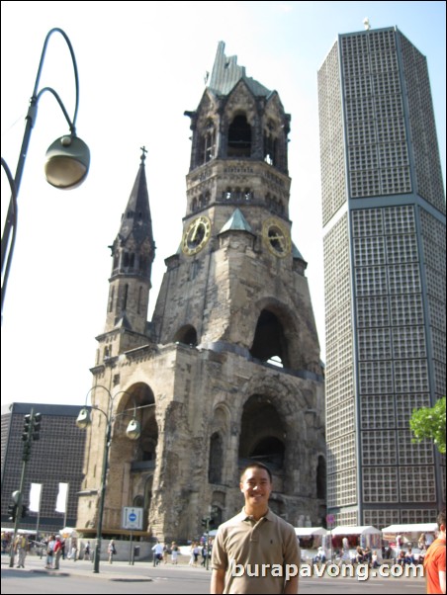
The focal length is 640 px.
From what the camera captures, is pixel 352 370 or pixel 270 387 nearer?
pixel 352 370

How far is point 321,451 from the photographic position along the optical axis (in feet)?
158

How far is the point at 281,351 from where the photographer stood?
178ft

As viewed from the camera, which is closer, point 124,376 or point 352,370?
point 352,370

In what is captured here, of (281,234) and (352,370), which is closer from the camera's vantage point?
(352,370)

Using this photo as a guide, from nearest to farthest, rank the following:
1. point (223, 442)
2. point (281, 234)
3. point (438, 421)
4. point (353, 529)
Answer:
point (438, 421) → point (353, 529) → point (223, 442) → point (281, 234)

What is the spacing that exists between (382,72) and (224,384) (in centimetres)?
2486

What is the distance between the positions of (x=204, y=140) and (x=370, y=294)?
27158 millimetres

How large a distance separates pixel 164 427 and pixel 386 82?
1120 inches

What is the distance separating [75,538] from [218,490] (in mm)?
9262

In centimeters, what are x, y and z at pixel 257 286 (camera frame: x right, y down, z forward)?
(268, -89, 5025)

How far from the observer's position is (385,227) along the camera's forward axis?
136 feet

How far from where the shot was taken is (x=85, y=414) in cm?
2839

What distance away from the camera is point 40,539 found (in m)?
48.7

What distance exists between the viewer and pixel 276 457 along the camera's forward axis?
166ft

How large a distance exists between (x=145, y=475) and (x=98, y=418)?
6183mm

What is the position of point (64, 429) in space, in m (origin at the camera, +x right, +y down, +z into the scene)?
(-17.27, 14.36, 69.62)

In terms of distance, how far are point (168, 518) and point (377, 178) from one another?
84.3ft

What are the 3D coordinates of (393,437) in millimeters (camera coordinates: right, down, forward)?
(9748, 8043, 36781)

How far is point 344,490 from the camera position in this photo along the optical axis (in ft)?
123

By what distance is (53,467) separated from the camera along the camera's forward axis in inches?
2667

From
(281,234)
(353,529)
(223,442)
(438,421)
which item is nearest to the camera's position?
(438,421)

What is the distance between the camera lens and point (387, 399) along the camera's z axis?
37.6 metres
